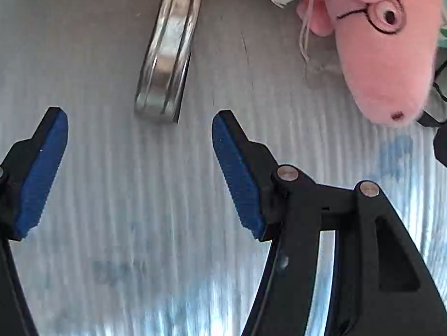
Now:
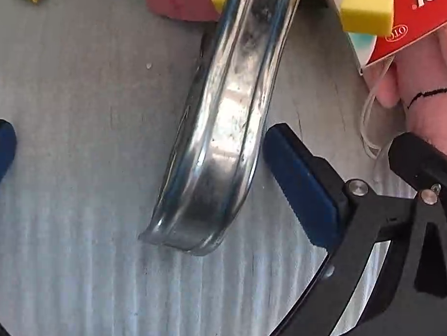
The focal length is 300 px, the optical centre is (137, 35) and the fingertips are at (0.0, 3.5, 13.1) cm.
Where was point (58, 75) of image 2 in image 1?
[81, 27]
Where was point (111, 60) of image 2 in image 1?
[115, 11]
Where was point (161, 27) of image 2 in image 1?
out of view
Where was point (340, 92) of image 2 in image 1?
[280, 18]
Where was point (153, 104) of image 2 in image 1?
[142, 33]
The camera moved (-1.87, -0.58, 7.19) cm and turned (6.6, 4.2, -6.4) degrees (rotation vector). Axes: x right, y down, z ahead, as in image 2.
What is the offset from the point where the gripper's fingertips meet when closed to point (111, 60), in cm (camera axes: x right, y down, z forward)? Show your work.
Same point in image 1: (115, 11)
Lens distortion: small
With the camera's turn undone = (115, 11) rotated by (-6.6, -4.2, 6.4) degrees = (94, 42)
Shift in y = 42 - 60 = -18 px
Pixels from centre = 42 - 35 = 7 px
Depth = (focal length * move down - pixels from centre * move ahead) / shift = (300 * (-0.58) - 7 * 7.19) / (-18) = (-174 - 50.33) / (-18) = -224.33 / (-18) = 12.5 cm
Right of the camera = (x - centre x) * depth / focal length = (111 - 137) * 12.5 / 300 = -1.1 cm
Down from the camera = (y - centre y) * depth / focal length = (60 - 35) * 12.5 / 300 = 1.0 cm
Offset = (right, down, depth) - fingertips = (-1.1, 1.0, 12.5) - (0.0, 3.5, 13.1) = (-1.1, -2.5, -0.6) cm
Between the fingers? no
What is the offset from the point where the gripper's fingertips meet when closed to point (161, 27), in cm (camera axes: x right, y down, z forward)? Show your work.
Same point in image 1: out of view, so can't triangulate
Estimated depth ≈ 13.8 cm
Right of the camera = (x - centre x) * depth / focal length = (161 - 137) * 13.8 / 300 = 1.1 cm
Down from the camera = (y - centre y) * depth / focal length = (27 - 35) * 13.8 / 300 = -0.4 cm
Offset = (right, down, depth) - fingertips = (1.1, -0.4, 13.8) - (0.0, 3.5, 13.1) = (1.1, -3.9, 0.7) cm
Between the fingers? no
